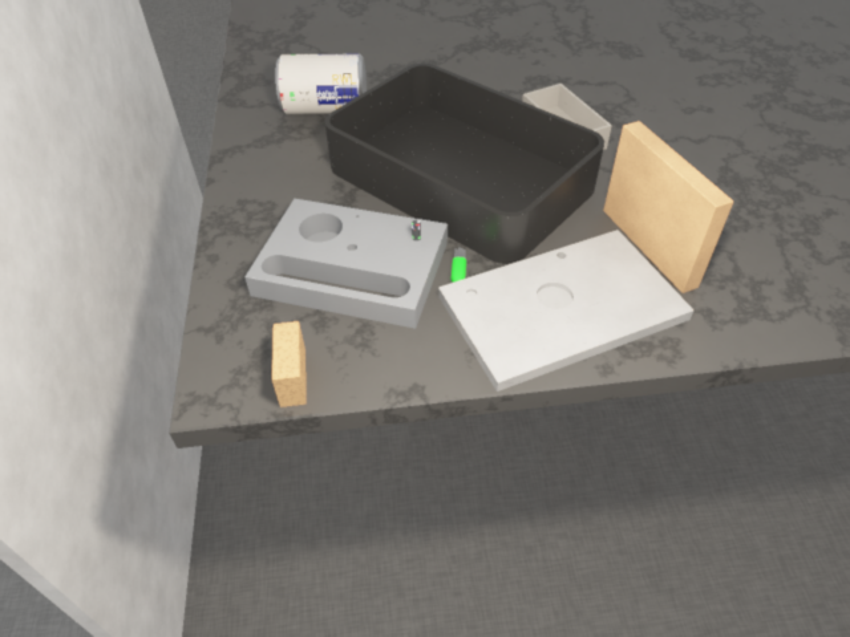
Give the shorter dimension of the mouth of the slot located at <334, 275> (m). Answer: 0.029 m
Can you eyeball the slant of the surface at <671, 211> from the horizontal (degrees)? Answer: 90 deg
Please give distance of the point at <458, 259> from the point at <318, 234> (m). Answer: 0.164 m
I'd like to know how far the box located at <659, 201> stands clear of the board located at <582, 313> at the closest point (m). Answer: 0.015 m
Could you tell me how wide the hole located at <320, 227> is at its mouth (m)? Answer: 0.047 m
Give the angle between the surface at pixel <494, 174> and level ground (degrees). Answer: 0 deg
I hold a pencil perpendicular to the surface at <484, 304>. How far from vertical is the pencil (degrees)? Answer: 0 deg
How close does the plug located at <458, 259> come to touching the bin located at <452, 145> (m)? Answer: 0.012 m
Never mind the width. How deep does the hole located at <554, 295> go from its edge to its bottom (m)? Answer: 0.006 m
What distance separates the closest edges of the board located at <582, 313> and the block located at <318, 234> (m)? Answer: 0.011 m
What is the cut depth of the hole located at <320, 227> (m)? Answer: 0.027 m
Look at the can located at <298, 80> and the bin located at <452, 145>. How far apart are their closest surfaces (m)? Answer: 0.029 m
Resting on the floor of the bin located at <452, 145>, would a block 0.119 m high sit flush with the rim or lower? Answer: nope
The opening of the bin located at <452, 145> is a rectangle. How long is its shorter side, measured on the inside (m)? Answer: 0.176 m
